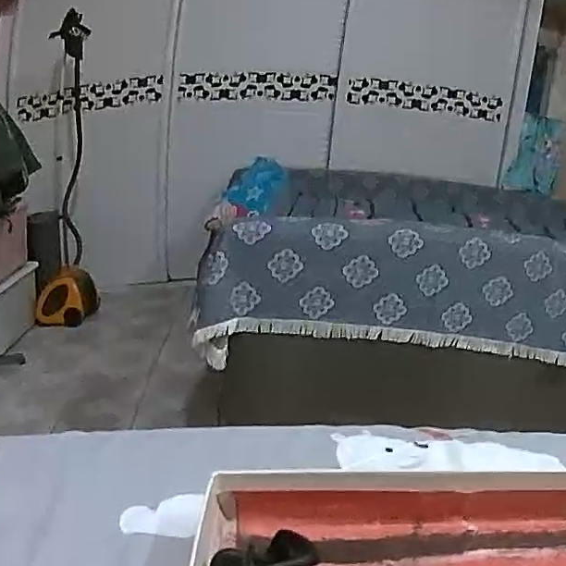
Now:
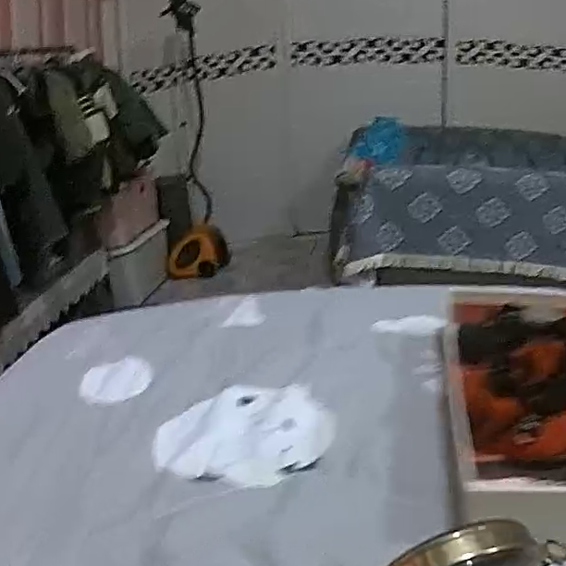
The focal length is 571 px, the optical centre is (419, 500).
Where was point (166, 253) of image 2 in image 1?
[33, 298]
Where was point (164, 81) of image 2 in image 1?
[49, 109]
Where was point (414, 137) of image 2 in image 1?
[295, 180]
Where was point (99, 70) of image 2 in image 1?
out of view
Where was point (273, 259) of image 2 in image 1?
[141, 308]
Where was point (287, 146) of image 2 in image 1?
[164, 186]
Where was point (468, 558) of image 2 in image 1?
out of view
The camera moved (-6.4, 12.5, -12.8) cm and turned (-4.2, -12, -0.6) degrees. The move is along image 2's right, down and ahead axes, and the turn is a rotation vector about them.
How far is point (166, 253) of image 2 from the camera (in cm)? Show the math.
Same point in image 1: (33, 298)
Lens distortion: too large to triangulate
Depth by eye ≈ 267.0 cm
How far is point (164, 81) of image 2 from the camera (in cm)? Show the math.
Same point in image 1: (49, 109)
Lens distortion: too large to triangulate
Depth by eye ≈ 241.1 cm
